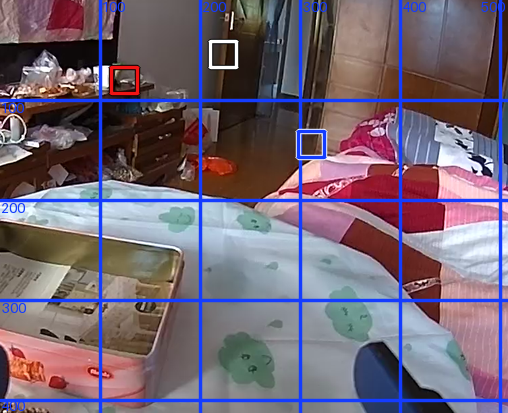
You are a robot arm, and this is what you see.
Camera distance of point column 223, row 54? Roughly 3.22 meters.
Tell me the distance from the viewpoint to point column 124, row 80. Roughly 1.84 meters.
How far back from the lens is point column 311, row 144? Roughly 3.78 meters.
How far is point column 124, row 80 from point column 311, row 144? Roughly 2.25 meters.
